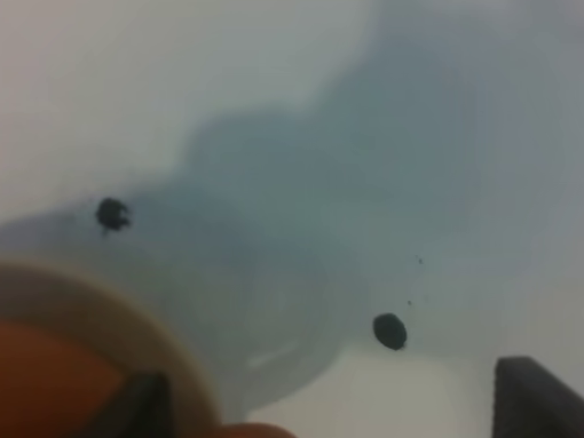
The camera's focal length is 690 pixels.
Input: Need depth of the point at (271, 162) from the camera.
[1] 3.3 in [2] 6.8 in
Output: [2] 6.8 in
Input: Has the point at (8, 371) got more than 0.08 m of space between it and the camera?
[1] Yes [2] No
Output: [1] Yes
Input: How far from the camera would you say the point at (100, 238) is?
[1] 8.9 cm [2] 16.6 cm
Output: [2] 16.6 cm
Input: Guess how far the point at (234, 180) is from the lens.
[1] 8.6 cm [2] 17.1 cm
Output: [2] 17.1 cm
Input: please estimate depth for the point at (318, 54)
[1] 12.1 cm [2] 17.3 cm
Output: [2] 17.3 cm
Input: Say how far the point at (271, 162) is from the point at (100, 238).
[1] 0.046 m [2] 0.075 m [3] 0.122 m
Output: [1] 0.046 m
